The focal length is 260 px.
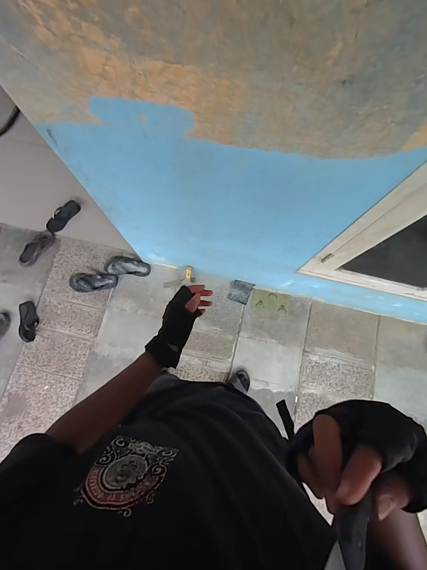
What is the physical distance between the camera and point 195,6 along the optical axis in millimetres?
334

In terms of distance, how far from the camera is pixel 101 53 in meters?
0.420

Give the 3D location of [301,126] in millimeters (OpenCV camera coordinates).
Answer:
(157, -283, 467)

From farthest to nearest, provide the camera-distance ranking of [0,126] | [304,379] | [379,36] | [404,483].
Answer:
[0,126]
[304,379]
[379,36]
[404,483]

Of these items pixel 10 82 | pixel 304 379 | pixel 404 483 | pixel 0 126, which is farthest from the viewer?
pixel 0 126

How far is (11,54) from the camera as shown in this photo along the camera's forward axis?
0.462m

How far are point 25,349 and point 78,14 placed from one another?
1.693 m

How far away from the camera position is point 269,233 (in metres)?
0.954

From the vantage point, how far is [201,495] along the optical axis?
237 mm

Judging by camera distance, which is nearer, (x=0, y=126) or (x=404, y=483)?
(x=404, y=483)

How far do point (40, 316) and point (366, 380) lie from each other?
2.000m

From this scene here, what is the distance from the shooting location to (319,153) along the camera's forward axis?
52.0 cm

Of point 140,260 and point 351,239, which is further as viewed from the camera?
point 140,260

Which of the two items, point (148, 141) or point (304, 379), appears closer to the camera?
point (148, 141)

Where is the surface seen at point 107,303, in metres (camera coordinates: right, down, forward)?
(-0.662, 0.114, 1.633)

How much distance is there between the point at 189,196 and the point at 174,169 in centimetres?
13.5

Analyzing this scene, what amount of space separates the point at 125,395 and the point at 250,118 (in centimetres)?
55.3

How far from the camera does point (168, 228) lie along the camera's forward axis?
1.083 m

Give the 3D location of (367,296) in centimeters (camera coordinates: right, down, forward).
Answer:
(76.8, 5.7, 131.1)

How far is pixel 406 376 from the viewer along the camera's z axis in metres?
1.565

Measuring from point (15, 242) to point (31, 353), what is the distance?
720 millimetres

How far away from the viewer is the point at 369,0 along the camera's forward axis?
11.62 inches

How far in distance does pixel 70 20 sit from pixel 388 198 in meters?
0.672
